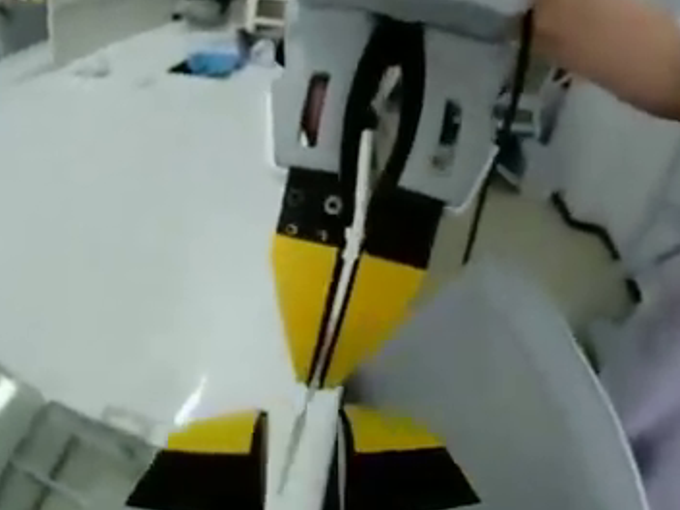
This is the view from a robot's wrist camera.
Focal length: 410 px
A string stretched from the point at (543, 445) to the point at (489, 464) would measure four centimetres.
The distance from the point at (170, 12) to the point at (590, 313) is two hundred twenty-six centimetres.
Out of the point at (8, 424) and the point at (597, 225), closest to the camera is the point at (8, 424).
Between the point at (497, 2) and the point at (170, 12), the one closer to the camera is the point at (497, 2).
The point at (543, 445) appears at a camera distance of eighteen centimetres.
